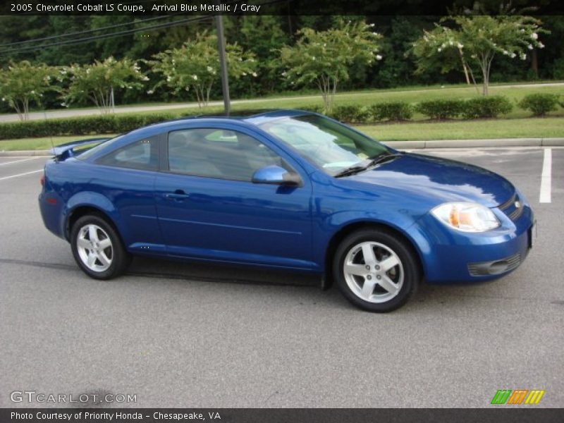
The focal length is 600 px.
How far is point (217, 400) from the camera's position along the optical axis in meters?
3.39

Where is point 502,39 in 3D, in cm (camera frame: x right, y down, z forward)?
(833, -649, 2288)

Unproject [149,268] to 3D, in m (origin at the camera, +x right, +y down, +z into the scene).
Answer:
(-1.30, 0.56, 5.94)

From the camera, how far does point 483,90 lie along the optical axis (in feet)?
80.6

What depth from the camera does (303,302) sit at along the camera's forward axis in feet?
15.6

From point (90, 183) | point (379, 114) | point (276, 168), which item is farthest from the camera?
point (379, 114)

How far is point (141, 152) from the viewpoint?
538 centimetres

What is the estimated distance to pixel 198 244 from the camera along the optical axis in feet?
16.6

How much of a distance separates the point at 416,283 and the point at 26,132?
79.5 feet

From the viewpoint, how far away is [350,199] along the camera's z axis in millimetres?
4379

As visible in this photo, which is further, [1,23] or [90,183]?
[1,23]

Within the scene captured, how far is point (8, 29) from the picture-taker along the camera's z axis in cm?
6134

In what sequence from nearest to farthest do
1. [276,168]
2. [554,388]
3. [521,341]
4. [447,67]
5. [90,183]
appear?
[554,388] → [521,341] → [276,168] → [90,183] → [447,67]

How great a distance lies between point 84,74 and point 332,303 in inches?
973

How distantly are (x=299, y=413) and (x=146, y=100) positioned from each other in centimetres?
5487

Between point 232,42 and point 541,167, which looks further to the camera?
point 232,42

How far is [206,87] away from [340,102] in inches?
267

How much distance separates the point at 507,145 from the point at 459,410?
429 inches

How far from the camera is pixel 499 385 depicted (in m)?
3.33

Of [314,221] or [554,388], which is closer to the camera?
[554,388]

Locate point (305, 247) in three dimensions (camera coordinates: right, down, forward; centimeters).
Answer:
(18, 27, 457)

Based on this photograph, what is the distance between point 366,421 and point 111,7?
47.8 m

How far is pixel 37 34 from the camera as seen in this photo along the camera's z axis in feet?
200
